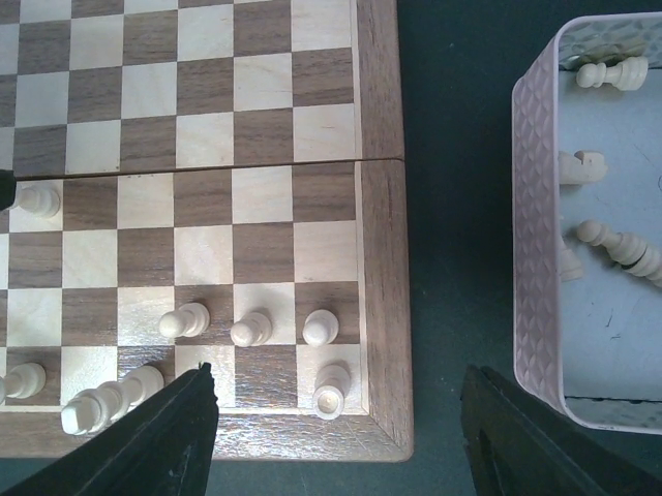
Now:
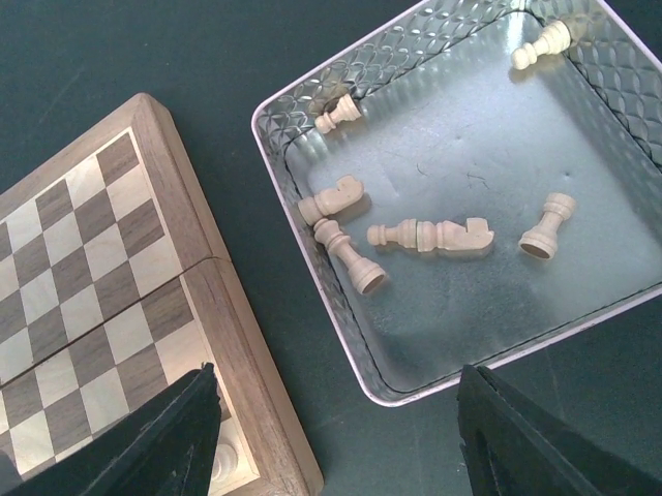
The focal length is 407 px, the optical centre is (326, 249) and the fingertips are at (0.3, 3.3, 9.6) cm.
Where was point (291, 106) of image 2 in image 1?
[588, 37]
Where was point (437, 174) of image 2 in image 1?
out of view
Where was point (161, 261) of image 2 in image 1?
[338, 133]
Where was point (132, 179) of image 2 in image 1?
[333, 8]
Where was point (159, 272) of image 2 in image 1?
[330, 144]
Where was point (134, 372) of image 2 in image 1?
[255, 243]
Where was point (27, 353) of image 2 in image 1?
[112, 153]
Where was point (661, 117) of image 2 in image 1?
out of view
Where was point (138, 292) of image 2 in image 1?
[292, 154]
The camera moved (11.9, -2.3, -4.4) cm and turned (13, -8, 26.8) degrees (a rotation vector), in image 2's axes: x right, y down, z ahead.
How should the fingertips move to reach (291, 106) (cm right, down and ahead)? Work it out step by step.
Match in image 1: (588, 37)
Lens distortion: small
With the camera's turn undone = (588, 37) rotated by (-13, 8, -26.8) degrees = (533, 28)
Disparity in x = 533 - 291 = 242 px
Pixels from centre = 533 - 326 = 207 px
Depth = (focal length * move right - pixels from centre * move ahead) / disparity = (407 * 11.9 - 207 * (-4.4)) / 242 = (4843.3 - (-910.8)) / 242 = 5754.1 / 242 = 23.8 cm
Right of the camera = (x - centre x) * depth / focal length = (291 - 326) * 23.8 / 407 = -2.0 cm
Down from the camera = (y - centre y) * depth / focal length = (106 - 249) * 23.8 / 407 = -8.4 cm
From the fingertips = (right, down, depth) - fingertips = (-2.0, -8.4, 23.8) - (0.3, 3.3, 9.6) = (-2.3, -11.7, 14.2) cm
If I closed now, would that point be between the fingertips? no
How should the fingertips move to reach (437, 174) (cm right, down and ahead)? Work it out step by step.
Match in image 1: out of view, so can't triangulate
Depth ≈ 23.1 cm
Right of the camera = (x - centre x) * depth / focal length = (437 - 326) * 23.1 / 407 = 6.3 cm
Down from the camera = (y - centre y) * depth / focal length = (174 - 249) * 23.1 / 407 = -4.3 cm
From the fingertips = (right, down, depth) - fingertips = (6.3, -4.3, 23.1) - (0.3, 3.3, 9.6) = (6.0, -7.6, 13.5) cm
If I closed now, would that point be between the fingertips? no
